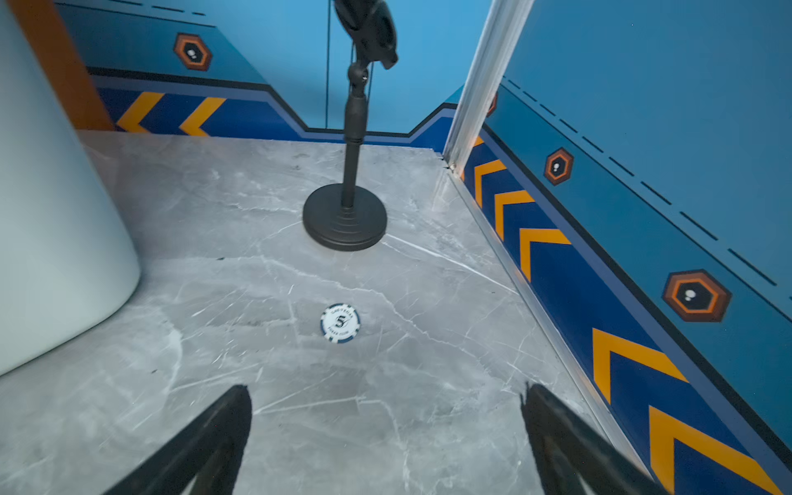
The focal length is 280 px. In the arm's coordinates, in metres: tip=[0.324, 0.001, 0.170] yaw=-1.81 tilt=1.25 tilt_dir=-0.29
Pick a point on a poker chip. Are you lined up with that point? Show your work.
Poker chip: at (339, 322)
Where the gripper would land if it went straight down: (348, 471)
Error right in the image ≈ -0.020 m
Error up in the image ≈ 0.111 m
Image right, in the arm's axes = (cos(yaw), sin(yaw)) = (cos(-1.81), sin(-1.81)) = (-0.237, -0.972)
Image up, in the arm's axes = (-sin(yaw), cos(yaw)) = (0.972, -0.237)
Move = error right · image right + error up · image up = -0.020 · (-0.237, -0.972) + 0.111 · (0.972, -0.237) = (0.113, -0.007) m
Target = tip + move = (0.324, 0.001) + (0.113, -0.007) = (0.437, -0.006) m
Length of the move = √(0.113² + (-0.007)²) = 0.113 m
Lined up (within 0.02 m)? 0.113 ≥ 0.02, so no
